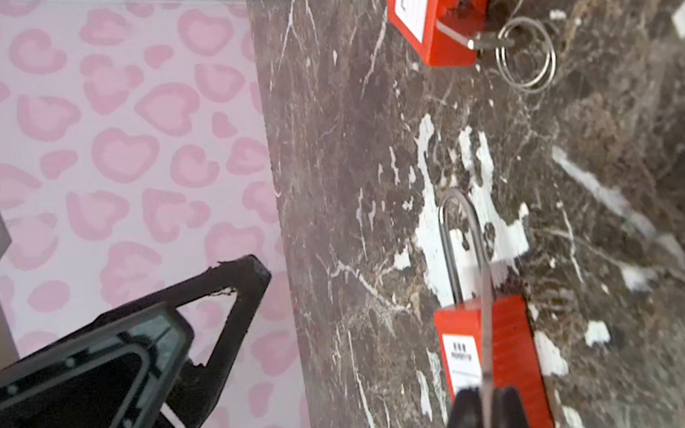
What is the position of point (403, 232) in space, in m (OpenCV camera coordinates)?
(0.035, 0.009, 0.276)

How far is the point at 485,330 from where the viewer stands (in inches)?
6.33

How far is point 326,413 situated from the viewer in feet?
1.822

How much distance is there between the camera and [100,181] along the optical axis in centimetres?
73.9

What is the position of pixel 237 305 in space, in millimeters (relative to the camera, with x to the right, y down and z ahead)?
(-43, 37, 259)

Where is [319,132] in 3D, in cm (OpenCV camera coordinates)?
(-1.5, -6.5, 43.0)

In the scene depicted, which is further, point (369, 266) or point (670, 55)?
point (369, 266)

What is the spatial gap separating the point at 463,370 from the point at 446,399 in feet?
0.259

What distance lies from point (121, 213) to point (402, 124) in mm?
567

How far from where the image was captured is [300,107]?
48.9 centimetres

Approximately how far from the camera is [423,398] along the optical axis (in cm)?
28.2

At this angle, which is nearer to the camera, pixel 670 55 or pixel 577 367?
pixel 670 55

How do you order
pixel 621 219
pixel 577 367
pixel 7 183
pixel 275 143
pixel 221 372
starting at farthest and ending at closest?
pixel 7 183
pixel 275 143
pixel 221 372
pixel 577 367
pixel 621 219

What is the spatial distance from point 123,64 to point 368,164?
56.4 cm

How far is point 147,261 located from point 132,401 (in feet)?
1.866

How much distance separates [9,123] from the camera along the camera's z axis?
730 millimetres

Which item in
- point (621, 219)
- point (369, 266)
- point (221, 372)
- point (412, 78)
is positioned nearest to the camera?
point (621, 219)

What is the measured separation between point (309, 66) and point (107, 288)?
42.5 cm

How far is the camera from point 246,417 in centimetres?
72.8

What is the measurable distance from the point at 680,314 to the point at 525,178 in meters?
0.065

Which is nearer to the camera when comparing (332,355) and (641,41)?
(641,41)

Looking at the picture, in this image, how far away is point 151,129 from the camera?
2.496ft

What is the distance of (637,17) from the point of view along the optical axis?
0.329ft
